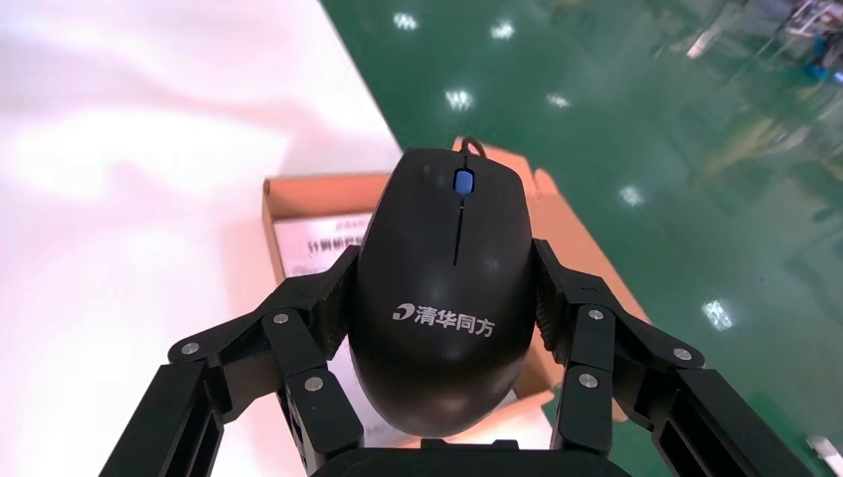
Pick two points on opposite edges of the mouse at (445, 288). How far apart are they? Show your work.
Real size ≈ 6.0 cm
Edge pixels: (352, 286), (536, 290)
Apparent size = √((536 − 352)² + (290 − 286)²) = 184 px
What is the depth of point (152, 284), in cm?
34.3
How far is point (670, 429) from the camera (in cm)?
10.0
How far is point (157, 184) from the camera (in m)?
0.40
